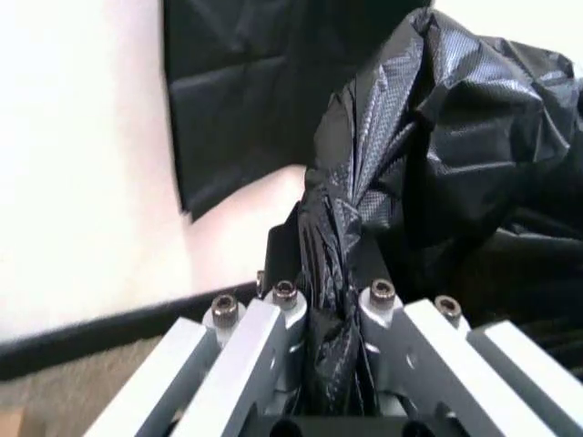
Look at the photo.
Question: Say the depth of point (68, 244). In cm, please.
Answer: approx. 33.8 cm

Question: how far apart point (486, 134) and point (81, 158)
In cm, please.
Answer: approx. 35.2 cm

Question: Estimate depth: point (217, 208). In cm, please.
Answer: approx. 40.5 cm

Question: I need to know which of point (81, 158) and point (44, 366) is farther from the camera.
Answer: point (44, 366)

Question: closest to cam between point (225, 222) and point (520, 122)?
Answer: point (520, 122)

